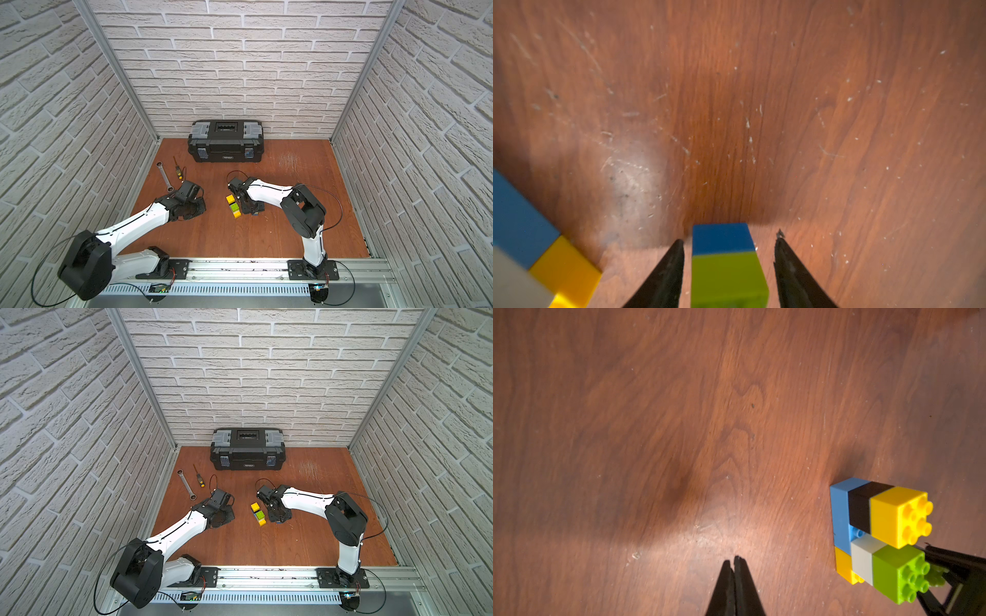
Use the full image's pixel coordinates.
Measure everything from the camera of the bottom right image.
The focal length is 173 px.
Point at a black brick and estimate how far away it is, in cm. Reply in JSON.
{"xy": [859, 507], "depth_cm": 14.4}
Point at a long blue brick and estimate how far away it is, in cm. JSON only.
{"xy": [839, 513], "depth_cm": 16.3}
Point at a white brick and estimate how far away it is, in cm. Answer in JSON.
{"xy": [862, 558], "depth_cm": 15.1}
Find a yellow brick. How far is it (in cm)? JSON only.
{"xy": [892, 516], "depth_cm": 12.0}
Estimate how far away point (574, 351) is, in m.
0.10
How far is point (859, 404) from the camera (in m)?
0.17
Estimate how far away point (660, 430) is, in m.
0.11
